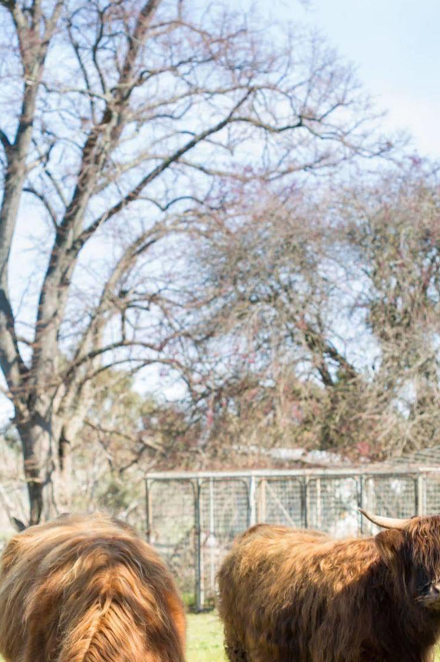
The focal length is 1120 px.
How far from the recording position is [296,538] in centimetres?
837

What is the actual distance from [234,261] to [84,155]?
393 cm

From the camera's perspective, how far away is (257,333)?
78.3 ft

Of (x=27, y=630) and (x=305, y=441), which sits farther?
(x=305, y=441)

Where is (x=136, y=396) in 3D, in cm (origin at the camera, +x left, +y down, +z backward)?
(269, 212, -3594)

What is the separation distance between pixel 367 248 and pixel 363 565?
18109 millimetres

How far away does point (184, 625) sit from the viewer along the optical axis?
656 cm

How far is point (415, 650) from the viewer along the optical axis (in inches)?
282

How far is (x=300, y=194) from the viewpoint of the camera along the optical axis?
82.4 ft

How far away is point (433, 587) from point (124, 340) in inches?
634

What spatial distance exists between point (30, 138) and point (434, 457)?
10.4m

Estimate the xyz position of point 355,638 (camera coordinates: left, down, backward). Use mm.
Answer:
(-873, 1974, -7085)

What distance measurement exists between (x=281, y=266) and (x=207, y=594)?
24.8 feet

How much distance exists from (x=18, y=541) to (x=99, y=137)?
52.3ft

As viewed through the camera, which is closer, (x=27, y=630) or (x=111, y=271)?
(x=27, y=630)

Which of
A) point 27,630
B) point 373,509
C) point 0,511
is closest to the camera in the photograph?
point 27,630

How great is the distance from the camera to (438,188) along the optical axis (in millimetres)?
25935

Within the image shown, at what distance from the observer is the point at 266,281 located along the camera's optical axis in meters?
24.3

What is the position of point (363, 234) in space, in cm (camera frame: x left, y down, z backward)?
(-320, -214, -2516)

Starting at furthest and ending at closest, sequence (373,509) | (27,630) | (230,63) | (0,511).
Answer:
(0,511) → (230,63) → (373,509) → (27,630)

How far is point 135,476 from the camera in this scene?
30342mm

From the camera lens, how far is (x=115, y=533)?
696 centimetres

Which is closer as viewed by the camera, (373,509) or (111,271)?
(373,509)
